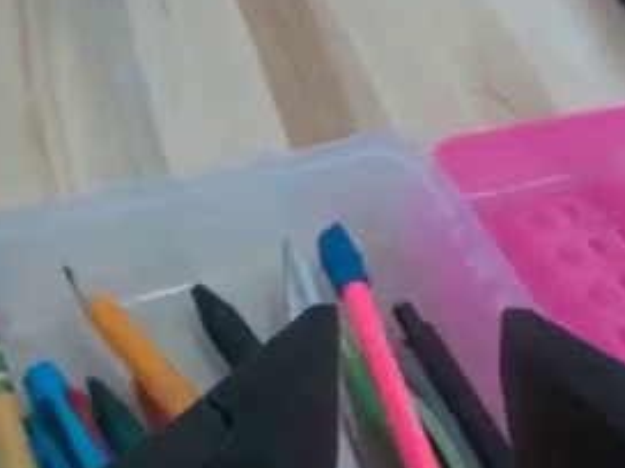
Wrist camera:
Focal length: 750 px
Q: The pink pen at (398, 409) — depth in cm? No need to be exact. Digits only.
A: 18
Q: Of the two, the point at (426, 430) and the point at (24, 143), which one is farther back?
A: point at (24, 143)
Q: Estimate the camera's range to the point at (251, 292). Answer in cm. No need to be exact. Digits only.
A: 20
